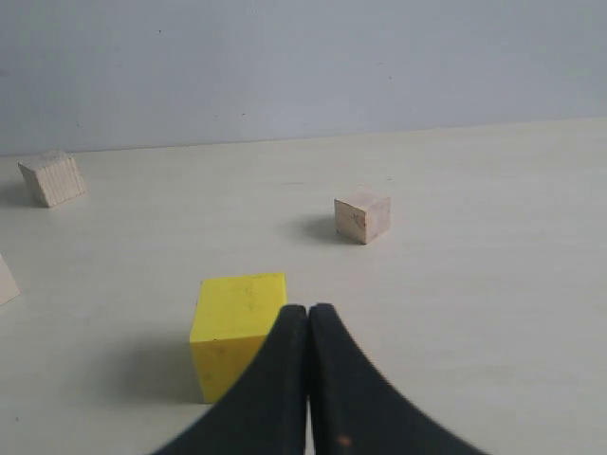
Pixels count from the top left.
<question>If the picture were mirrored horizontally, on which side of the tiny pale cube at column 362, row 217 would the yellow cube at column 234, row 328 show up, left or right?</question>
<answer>Right</answer>
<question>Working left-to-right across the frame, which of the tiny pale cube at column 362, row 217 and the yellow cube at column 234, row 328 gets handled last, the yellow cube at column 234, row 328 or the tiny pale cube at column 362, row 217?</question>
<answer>The tiny pale cube</answer>
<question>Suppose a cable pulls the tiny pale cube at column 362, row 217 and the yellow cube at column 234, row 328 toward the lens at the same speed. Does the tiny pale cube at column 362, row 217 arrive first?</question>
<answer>No</answer>
